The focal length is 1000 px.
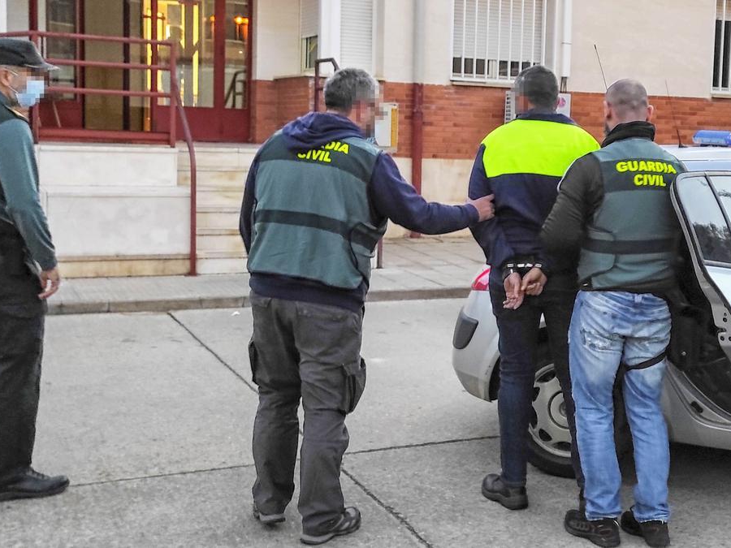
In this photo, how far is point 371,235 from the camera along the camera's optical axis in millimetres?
4001

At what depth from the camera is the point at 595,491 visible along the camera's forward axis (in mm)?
4040

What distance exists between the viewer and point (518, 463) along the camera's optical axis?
4367 millimetres

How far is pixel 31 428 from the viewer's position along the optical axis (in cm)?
431

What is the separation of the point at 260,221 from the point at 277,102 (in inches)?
437

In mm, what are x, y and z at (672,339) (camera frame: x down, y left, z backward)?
(264, -1235, -4081)

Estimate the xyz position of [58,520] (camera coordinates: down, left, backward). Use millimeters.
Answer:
(1021, 1268, -4117)

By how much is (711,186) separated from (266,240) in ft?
6.15

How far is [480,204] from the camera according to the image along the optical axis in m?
4.17

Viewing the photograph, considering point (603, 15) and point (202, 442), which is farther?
point (603, 15)

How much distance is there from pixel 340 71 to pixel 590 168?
1081 millimetres

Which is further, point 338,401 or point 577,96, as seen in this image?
point 577,96

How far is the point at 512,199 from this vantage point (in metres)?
4.20

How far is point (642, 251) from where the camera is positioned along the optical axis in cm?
395

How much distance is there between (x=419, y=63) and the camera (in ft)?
47.6

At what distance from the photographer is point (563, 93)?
49.7ft

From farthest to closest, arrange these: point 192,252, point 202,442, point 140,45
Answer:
point 140,45 > point 192,252 > point 202,442

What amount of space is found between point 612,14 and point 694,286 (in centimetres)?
1256

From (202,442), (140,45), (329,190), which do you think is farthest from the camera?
(140,45)

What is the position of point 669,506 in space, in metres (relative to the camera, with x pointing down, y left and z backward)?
(1.03, -1.34, -4.48)

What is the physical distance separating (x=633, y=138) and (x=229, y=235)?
7563 mm

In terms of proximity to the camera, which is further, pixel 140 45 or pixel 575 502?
pixel 140 45

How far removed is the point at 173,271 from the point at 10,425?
6617 mm
